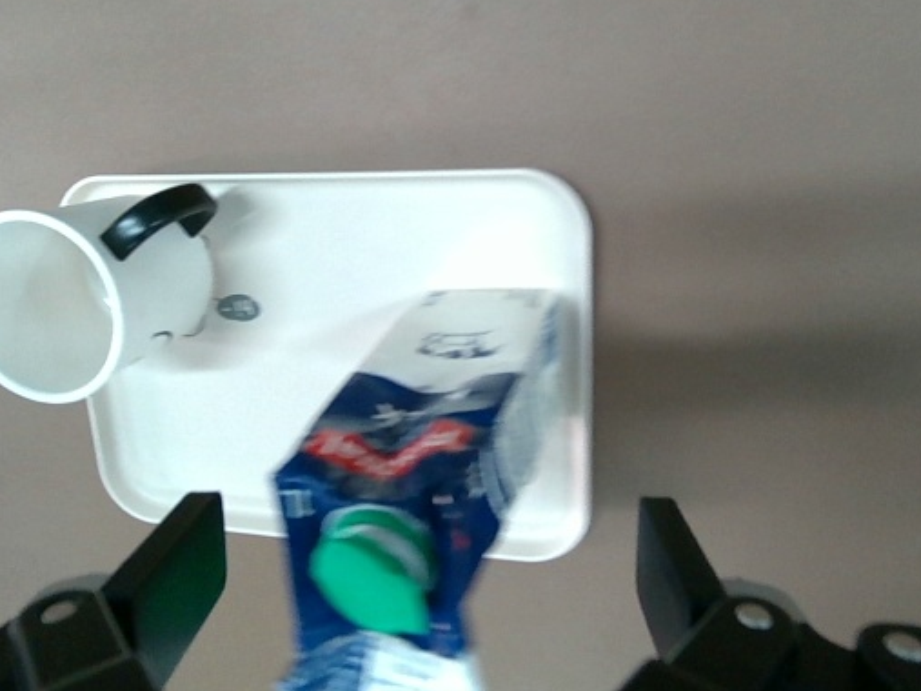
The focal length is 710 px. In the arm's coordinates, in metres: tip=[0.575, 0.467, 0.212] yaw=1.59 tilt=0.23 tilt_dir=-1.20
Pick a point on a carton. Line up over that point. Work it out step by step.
Carton: pixel (415, 493)
Going straight down, the gripper lands at: (528, 334)
Offset right in the image ~ -0.015 m
Offset up in the image ~ -0.013 m
Image right, in the arm's axes = (cos(yaw), sin(yaw)) = (cos(1.59), sin(1.59)) = (-0.019, 1.000)
Image up, in the arm's axes = (-sin(yaw), cos(yaw)) = (-1.000, -0.019)
Move = offset right * image right + offset up * image up = -0.015 * (-0.019, 1.000) + (-0.013) * (-1.000, -0.019) = (0.013, -0.015) m
Goal = tip + move = (0.575, 0.467) + (0.013, -0.015) = (0.588, 0.452) m
Distance to move = sqrt(0.013**2 + (-0.015)**2) = 0.01985 m
Lined up before moving (within 0.02 m)? 0.01985 < 0.02, so yes
